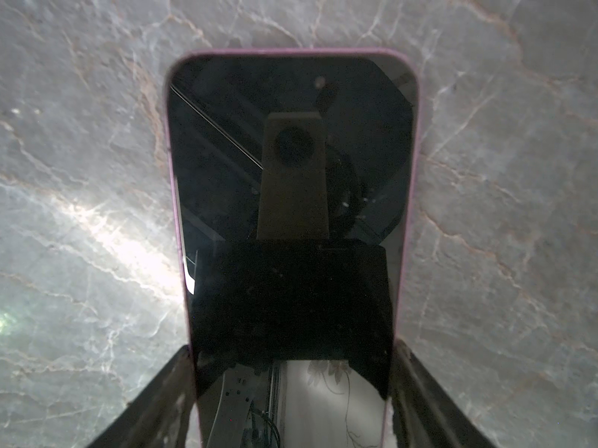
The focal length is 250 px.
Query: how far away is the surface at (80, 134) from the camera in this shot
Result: I'd say 0.078 meters.
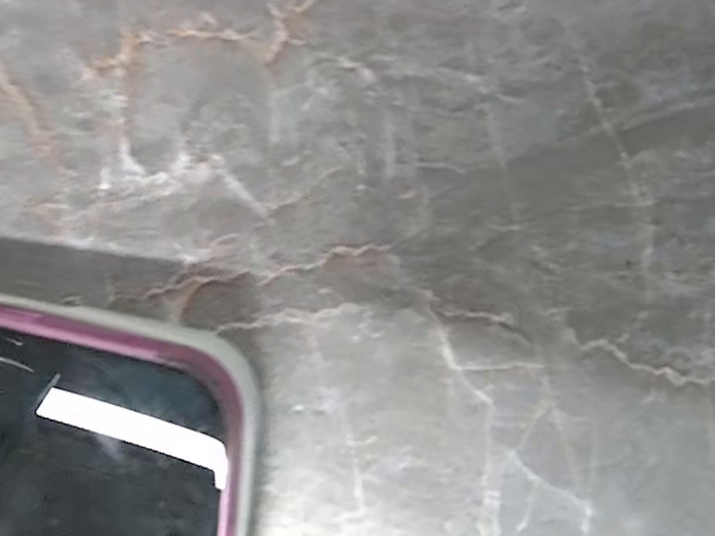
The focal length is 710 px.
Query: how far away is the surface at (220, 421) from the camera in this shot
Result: I'd say 0.141 meters.
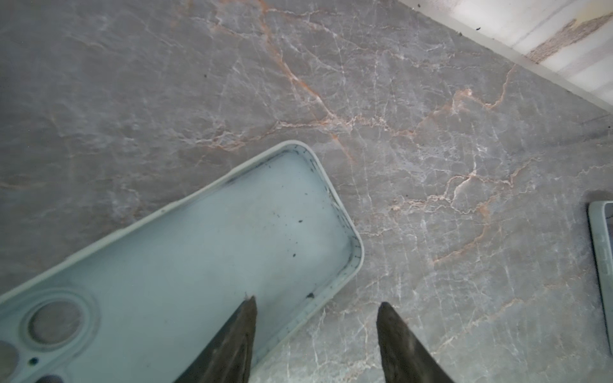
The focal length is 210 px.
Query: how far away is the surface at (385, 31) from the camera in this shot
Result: I'd say 0.156 meters.
